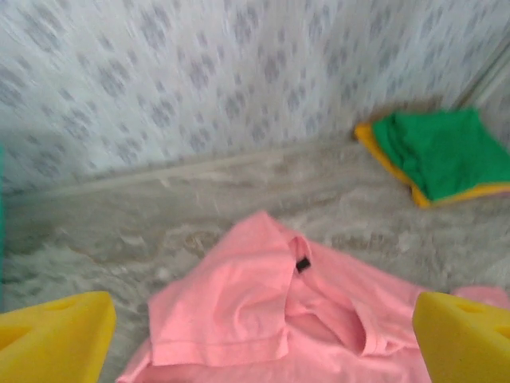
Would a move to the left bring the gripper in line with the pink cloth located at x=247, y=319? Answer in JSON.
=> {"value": true}
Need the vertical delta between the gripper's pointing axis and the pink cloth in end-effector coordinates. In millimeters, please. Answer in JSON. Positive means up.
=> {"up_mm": -240}
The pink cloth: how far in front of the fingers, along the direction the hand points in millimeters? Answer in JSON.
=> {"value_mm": 214}
